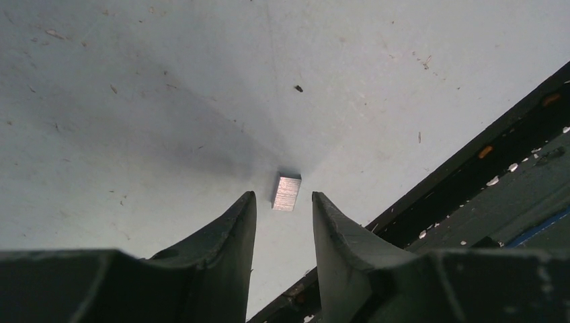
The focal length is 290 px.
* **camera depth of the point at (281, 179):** 15.9 cm.
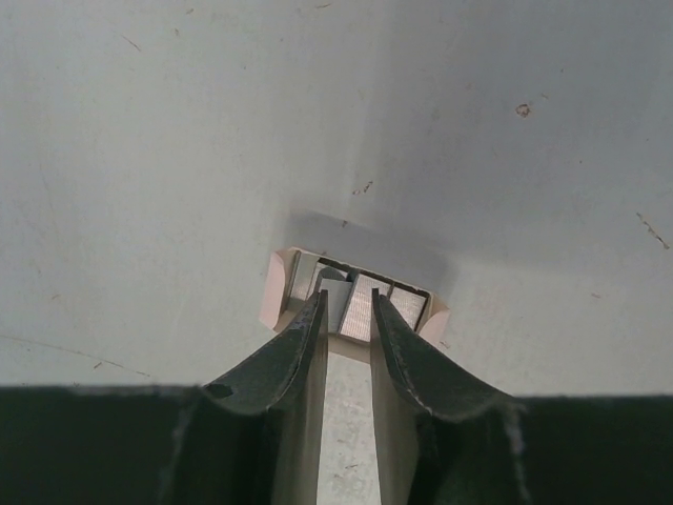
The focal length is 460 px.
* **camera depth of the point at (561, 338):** 15.8 cm.
